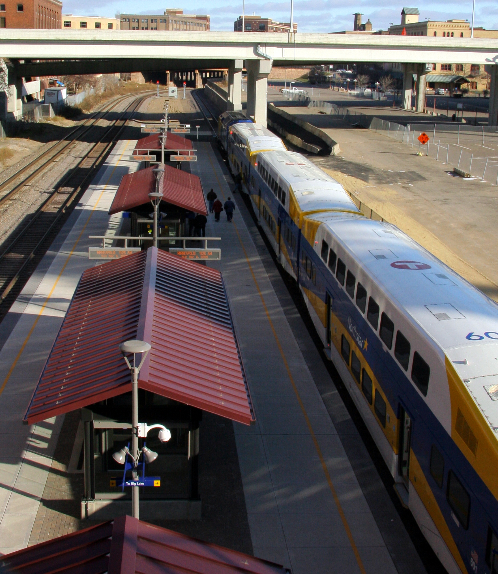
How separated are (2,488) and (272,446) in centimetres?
487

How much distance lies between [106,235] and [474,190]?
76.9 ft

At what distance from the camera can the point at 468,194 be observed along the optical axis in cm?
3644

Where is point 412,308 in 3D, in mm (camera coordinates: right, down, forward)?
(2612, 345, 10102)

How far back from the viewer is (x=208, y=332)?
1130cm

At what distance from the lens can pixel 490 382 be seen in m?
7.85

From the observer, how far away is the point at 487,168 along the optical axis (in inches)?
1751

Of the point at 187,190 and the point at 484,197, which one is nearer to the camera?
the point at 187,190

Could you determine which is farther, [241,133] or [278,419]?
[241,133]

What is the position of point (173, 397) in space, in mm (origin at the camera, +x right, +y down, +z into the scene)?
(-1042, 1511, 8680)

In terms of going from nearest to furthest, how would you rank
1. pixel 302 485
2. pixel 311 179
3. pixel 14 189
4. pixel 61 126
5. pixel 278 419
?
1. pixel 302 485
2. pixel 278 419
3. pixel 311 179
4. pixel 14 189
5. pixel 61 126

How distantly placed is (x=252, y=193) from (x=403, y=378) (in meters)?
20.6

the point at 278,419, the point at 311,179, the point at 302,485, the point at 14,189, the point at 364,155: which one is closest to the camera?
the point at 302,485

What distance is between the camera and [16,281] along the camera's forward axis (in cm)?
2064

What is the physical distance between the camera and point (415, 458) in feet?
30.8

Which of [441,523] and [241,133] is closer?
[441,523]

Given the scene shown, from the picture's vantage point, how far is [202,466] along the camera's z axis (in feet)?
37.9

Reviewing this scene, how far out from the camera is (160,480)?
10.1 m

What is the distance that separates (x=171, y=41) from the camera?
159ft

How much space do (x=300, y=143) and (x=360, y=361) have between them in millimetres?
44719

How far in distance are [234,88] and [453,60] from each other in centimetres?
1955

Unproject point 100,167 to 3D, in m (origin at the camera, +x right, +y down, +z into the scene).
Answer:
(-9.35, -7.52, 39.94)

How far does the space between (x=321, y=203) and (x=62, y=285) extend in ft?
27.9
